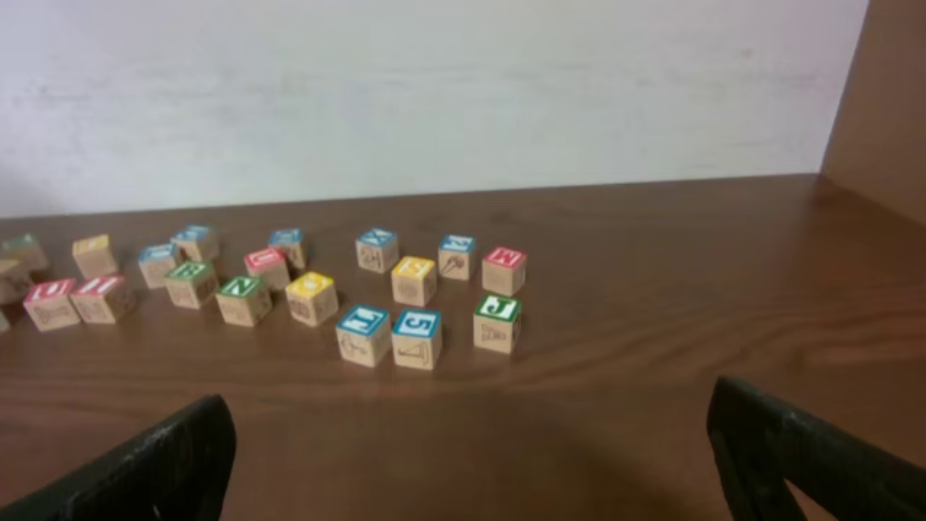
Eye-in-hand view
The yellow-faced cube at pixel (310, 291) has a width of 38 mm.
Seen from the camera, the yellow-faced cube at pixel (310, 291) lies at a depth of 379 mm.
